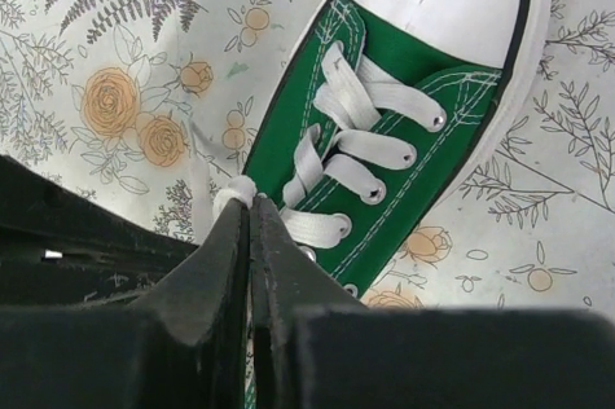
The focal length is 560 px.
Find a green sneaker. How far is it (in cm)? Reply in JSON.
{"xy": [399, 99], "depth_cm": 19.9}
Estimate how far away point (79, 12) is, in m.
0.326
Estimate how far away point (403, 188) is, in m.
0.207
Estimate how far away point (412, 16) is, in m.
0.208
